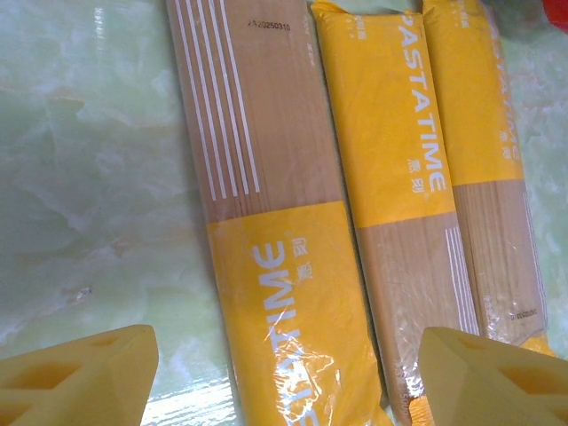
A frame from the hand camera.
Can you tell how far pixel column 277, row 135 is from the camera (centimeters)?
18.6

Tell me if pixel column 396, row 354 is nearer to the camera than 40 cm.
yes

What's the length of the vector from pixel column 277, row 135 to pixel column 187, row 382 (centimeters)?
13.5

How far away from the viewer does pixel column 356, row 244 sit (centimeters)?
22.4

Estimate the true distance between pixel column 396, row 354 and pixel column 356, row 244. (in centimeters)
7.0

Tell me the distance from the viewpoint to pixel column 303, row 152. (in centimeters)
19.3

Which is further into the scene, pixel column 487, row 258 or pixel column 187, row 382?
pixel column 487, row 258

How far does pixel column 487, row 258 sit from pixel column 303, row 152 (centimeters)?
16.6

